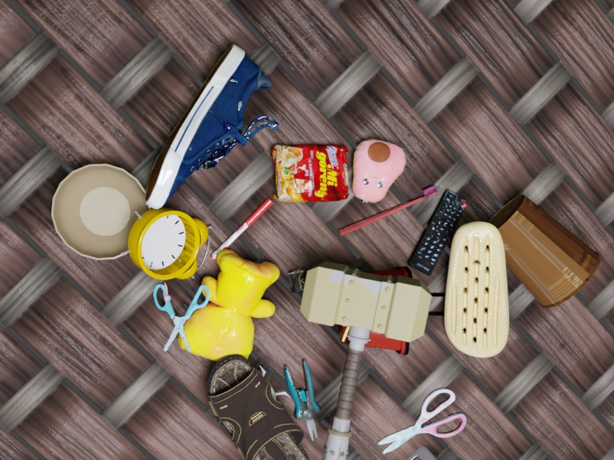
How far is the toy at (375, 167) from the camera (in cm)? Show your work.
Edges: (375, 139), (375, 202)
Real size across the line of sight ≈ 10.8 cm
Size in the image = 202 - 139 = 63 px
Focal length ≈ 700 px
Depth = focal length × real size / size in the image = 700 × 10.8 / 63 = 120.0 cm
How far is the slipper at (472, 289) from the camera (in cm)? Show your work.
Edges: (476, 221), (476, 358)
Real size across the line of sight ≈ 24.0 cm
Size in the image = 358 - 221 = 137 px
Depth = focal length × real size / size in the image = 700 × 24.0 / 137 = 122.6 cm
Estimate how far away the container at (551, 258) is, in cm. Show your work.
Edges: (499, 209), (579, 290)
Real size across the line of sight ≈ 19.8 cm
Size in the image = √((579 - 499)² + (290 - 209)²) = 114 px
Depth = focal length × real size / size in the image = 700 × 19.8 / 114 = 121.6 cm
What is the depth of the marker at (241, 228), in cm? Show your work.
Edges: (271, 199), (211, 259)
Real size across the line of sight ≈ 14.4 cm
Size in the image = √((271 - 211)² + (259 - 199)²) = 85 px
Depth = focal length × real size / size in the image = 700 × 14.4 / 85 = 118.6 cm
